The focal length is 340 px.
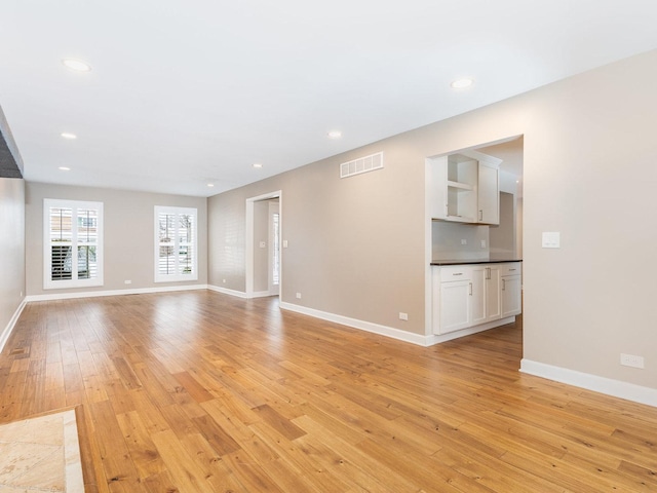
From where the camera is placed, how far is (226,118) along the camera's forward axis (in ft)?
12.4

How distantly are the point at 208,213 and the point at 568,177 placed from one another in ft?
28.4

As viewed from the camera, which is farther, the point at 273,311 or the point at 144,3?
the point at 273,311

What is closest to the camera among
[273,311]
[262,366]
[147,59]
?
[147,59]

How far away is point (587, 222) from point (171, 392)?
3.62 meters

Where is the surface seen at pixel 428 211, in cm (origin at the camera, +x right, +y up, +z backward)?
(119, 42, -402)

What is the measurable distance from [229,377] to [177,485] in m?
1.39

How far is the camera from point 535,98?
10.1 feet

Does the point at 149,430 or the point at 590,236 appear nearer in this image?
the point at 149,430

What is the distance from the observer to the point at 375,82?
296cm

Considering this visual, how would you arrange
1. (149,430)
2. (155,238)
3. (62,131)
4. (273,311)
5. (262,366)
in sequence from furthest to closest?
(155,238), (273,311), (62,131), (262,366), (149,430)

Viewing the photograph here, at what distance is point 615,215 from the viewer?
2629 millimetres

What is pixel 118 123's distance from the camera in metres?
3.90

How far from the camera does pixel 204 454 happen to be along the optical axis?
6.12 ft

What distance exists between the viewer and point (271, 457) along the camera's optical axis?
184 cm

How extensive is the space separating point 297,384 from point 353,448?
989 millimetres

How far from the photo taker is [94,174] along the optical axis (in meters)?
6.60

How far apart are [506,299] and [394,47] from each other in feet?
13.0

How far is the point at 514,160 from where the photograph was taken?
18.7ft

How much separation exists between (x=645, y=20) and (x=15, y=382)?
5.39 m

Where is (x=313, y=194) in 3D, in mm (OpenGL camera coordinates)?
(-250, 869, -5688)

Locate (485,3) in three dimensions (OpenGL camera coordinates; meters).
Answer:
(0.93, 1.45, -2.03)

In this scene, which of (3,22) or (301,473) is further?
(3,22)
